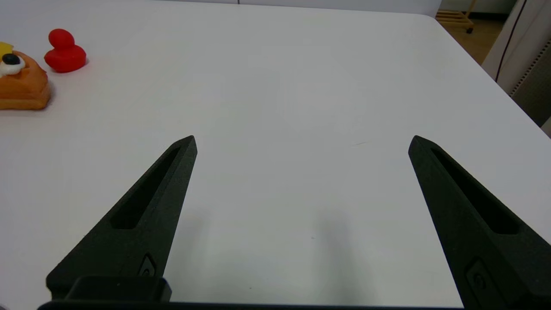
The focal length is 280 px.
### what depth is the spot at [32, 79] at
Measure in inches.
11.2 inches

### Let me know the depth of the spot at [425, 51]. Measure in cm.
44.8 centimetres

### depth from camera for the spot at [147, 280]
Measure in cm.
6.6 centimetres

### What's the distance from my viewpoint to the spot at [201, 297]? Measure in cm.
18.4 centimetres

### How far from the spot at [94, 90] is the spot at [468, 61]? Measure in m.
0.530 metres

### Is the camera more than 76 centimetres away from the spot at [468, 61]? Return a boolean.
false

